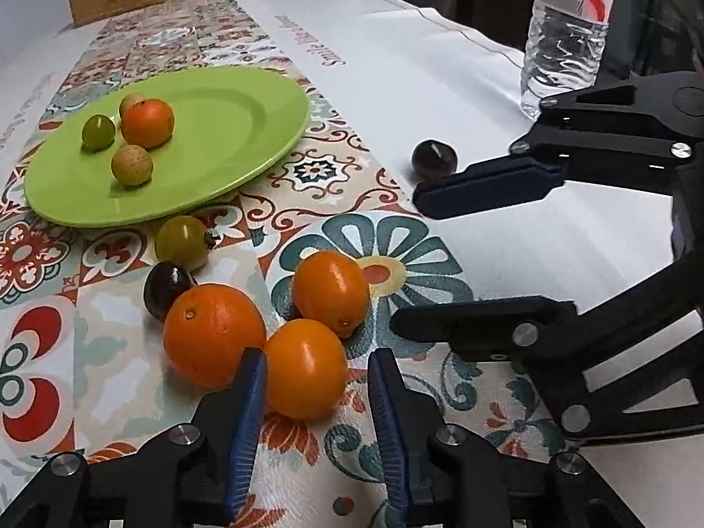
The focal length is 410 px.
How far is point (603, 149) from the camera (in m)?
0.106
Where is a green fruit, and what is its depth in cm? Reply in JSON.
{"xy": [99, 131], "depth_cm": 26.8}
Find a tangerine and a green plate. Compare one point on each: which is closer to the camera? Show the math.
Tangerine: at (213, 321), depth ≈ 13.6 cm
Green plate: at (239, 119), depth ≈ 29.1 cm
Depths: 13.6 < 29.1
Closer: tangerine
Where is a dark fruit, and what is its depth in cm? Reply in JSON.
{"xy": [169, 280], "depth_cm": 15.9}
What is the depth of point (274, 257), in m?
0.200
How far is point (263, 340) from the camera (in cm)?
14.6
